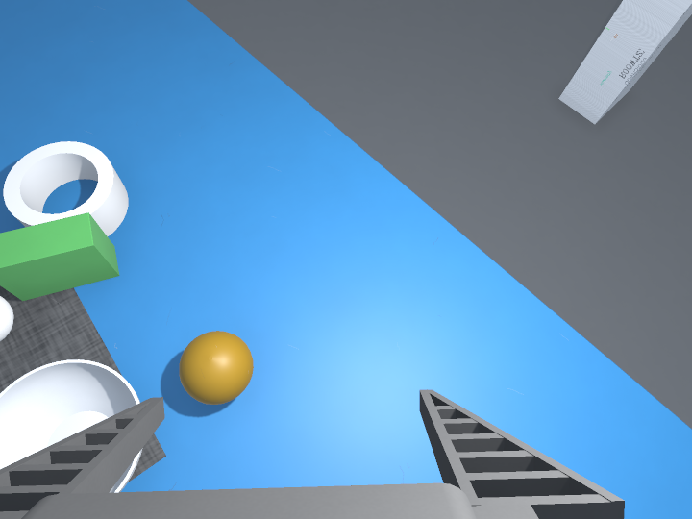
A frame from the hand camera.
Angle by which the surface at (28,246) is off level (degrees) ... 0°
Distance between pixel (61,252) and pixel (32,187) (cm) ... 12.8 cm
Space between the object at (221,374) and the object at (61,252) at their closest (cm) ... 12.3 cm
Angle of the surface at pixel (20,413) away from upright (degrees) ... 36°
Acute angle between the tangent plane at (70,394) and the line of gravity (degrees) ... 45°
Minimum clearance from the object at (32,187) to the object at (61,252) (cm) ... 0.8 cm
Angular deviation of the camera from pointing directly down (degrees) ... 26°
